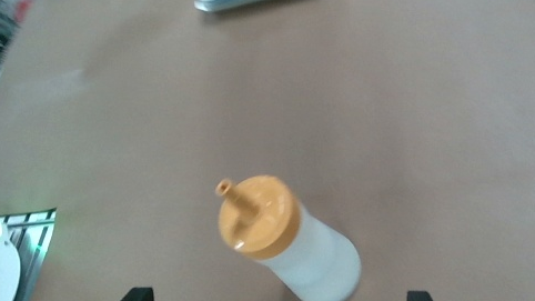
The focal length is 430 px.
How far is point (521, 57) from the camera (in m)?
0.45
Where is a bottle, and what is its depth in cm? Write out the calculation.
Position in the image: (293, 247)
Edge pixels: (265, 266), (306, 210)
Size in pixels = sqrt((306 - 265)^2 + (266 - 210)^2) = 69 px
True size: about 4.7 cm
Depth = focal length * true size / size in pixels = 430 * 4.7 / 69 = 29.3 cm
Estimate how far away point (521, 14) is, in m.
0.48
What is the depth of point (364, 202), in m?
0.43
